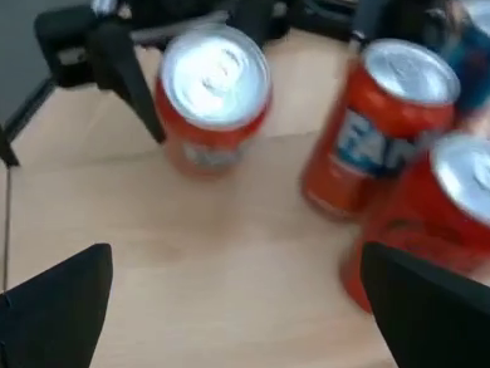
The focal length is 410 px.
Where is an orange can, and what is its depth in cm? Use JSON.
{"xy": [391, 114], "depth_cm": 23.2}
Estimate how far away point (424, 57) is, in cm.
24.4
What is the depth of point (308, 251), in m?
0.30
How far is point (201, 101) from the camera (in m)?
0.21
